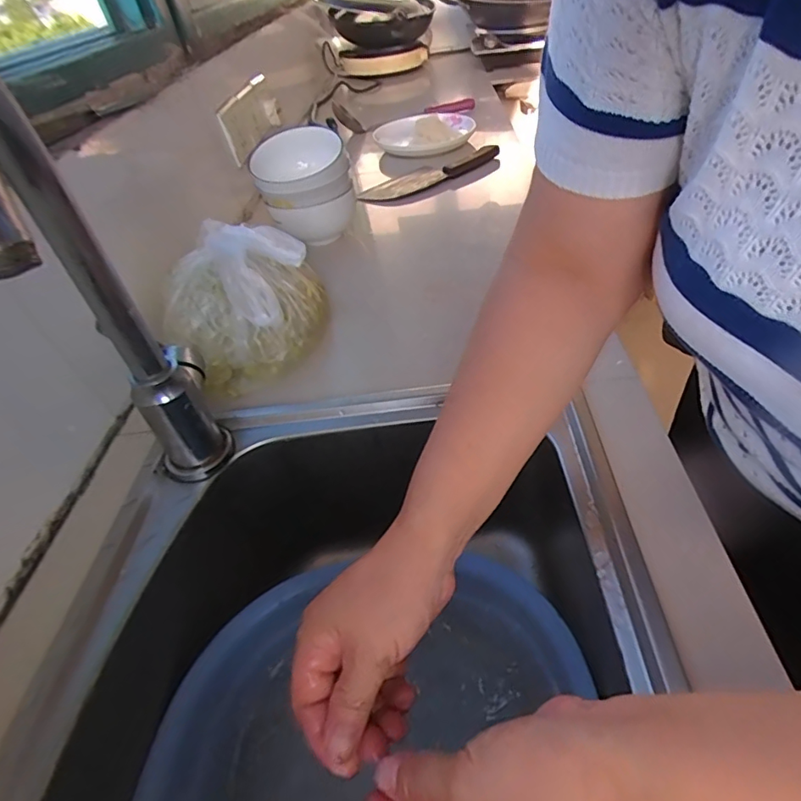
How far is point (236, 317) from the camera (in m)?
0.439
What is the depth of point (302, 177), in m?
0.628
